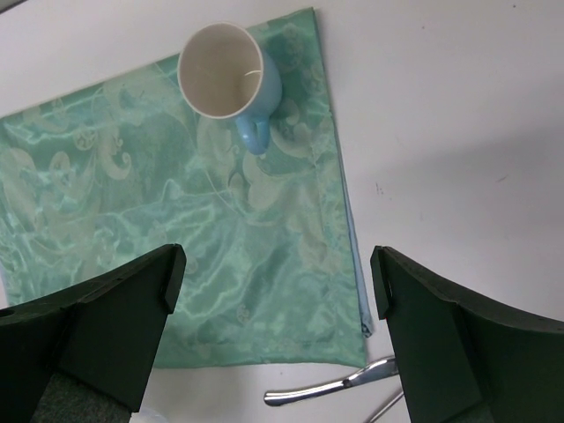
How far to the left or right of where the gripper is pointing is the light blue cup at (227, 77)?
left 6.3 cm
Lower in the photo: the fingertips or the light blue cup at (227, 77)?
the fingertips
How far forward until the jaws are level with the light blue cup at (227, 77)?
26.7 cm
